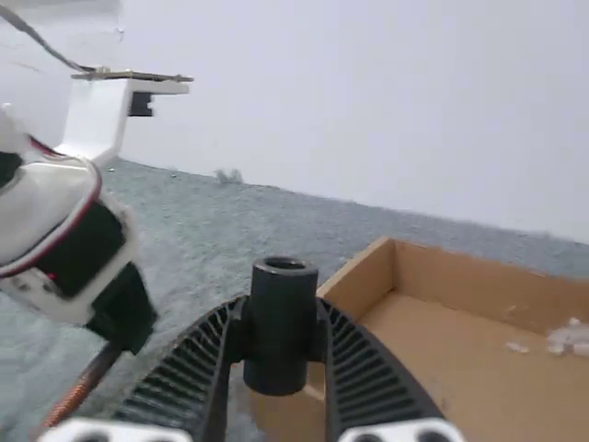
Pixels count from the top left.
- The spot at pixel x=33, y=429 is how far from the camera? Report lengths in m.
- around 0.186m
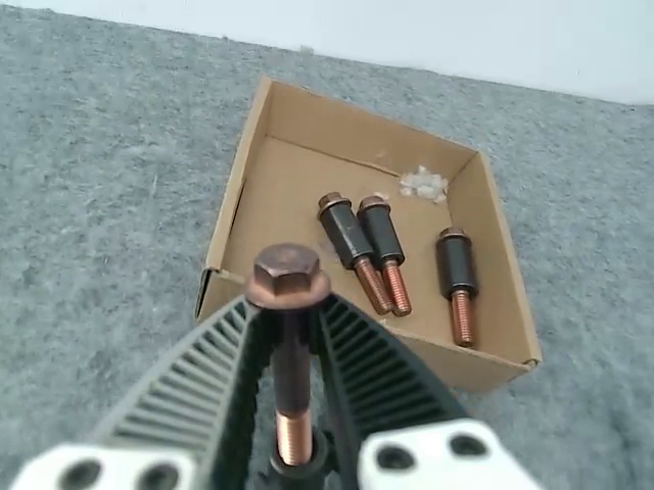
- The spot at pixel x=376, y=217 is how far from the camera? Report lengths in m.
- around 0.265m
